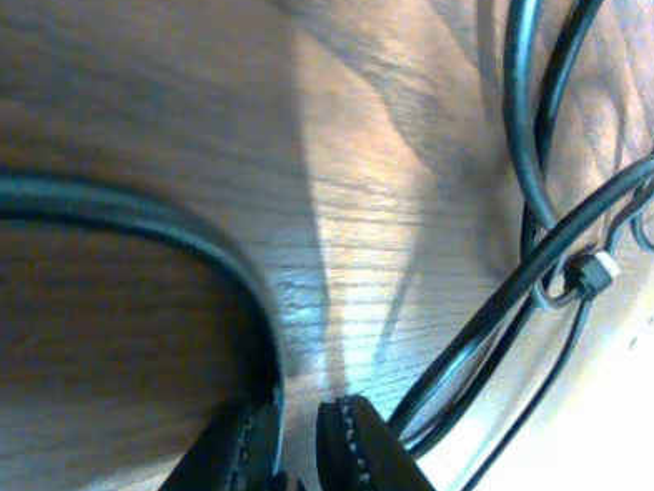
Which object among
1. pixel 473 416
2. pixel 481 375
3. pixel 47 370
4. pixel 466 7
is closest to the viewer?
pixel 47 370

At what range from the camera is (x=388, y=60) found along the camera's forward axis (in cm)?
7.9

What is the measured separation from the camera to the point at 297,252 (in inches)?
3.38

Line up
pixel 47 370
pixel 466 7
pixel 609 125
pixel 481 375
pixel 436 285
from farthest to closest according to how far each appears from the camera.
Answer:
pixel 481 375, pixel 609 125, pixel 436 285, pixel 466 7, pixel 47 370

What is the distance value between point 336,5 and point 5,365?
5.7 cm

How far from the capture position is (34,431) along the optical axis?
6.5cm

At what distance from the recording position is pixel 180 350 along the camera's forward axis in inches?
3.02

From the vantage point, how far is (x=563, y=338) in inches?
11.51

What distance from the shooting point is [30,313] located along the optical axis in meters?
0.056

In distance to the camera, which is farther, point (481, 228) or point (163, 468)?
point (481, 228)

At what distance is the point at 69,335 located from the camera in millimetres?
61

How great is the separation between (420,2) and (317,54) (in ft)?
0.067

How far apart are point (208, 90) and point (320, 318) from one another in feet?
0.176

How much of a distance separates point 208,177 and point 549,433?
46.3cm

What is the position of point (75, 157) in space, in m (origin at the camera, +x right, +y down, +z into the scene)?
(-0.025, -0.009, 0.052)

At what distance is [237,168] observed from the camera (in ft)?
0.223

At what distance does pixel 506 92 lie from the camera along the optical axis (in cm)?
10.2

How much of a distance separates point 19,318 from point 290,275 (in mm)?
42

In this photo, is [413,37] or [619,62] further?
[619,62]

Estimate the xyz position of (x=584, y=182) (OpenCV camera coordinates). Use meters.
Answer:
(0.084, -0.021, 0.180)

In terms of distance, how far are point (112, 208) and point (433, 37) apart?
0.183ft

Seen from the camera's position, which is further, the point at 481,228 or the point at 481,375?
the point at 481,375

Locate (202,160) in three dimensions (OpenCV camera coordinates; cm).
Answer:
(-1.5, -1.0, 6.3)
